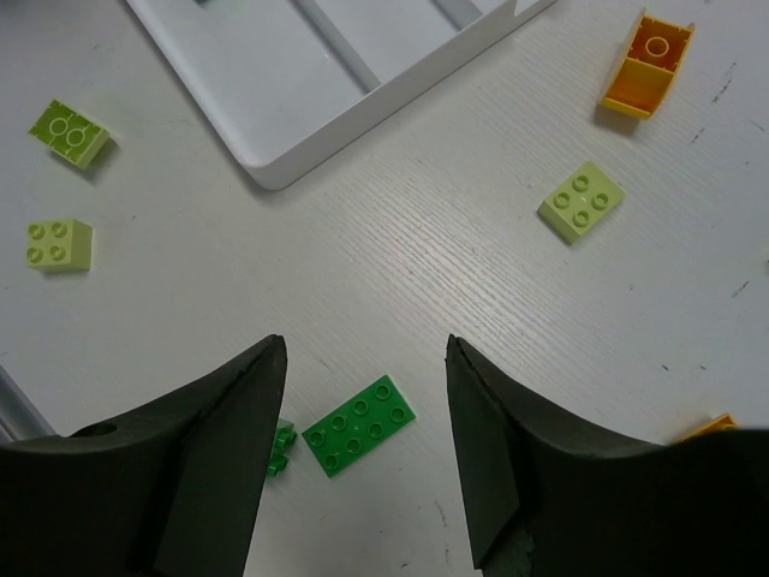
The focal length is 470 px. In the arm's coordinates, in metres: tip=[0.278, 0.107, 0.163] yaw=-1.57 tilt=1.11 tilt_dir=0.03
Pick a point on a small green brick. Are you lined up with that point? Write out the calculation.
Small green brick: pixel (589, 192)
Going straight down, the gripper lands at: (391, 373)
Error right in the image ≈ 0.122 m
Error up in the image ≈ 0.108 m
Image right, in the arm's axes = (cos(yaw), sin(yaw)) = (cos(-1.57), sin(-1.57)) = (0.001, -1.000)
Image up, in the arm's axes = (-sin(yaw), cos(yaw)) = (1.000, 0.001)
Move = error right × image right + error up × image up = 0.122 × (0.001, -1.000) + 0.108 × (1.000, 0.001) = (0.108, -0.122) m
New position = tip + move = (0.278, 0.107) + (0.108, -0.122) = (0.386, -0.015) m
Length of the move = √(0.108² + (-0.122)²) = 0.163 m
Lined up (within 0.02 m)? 0.163 ≥ 0.02, so no
